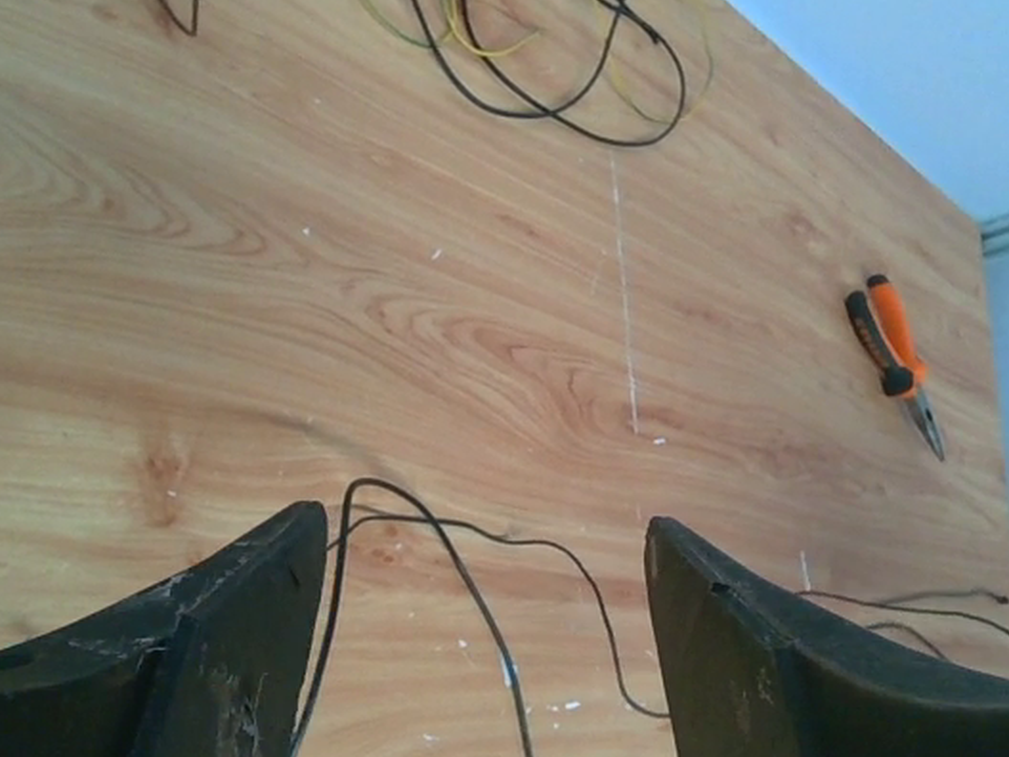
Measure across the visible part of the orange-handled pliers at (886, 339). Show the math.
Real size: about 12.8 cm
Opposite edges: (866, 284), (920, 431)
Size in pixels = sqrt((920 - 866)^2 + (431 - 284)^2) = 157 px
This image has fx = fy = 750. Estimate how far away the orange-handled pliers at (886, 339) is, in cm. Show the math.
Depth = focal length * real size / size in pixels = 750 * 12.8 / 157 = 61.1 cm
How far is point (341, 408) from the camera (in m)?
0.302
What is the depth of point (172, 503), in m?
0.257
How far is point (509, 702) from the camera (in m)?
0.329
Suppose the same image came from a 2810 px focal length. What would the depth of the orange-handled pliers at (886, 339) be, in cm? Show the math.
Depth = focal length * real size / size in pixels = 2810 * 12.8 / 157 = 229.1 cm
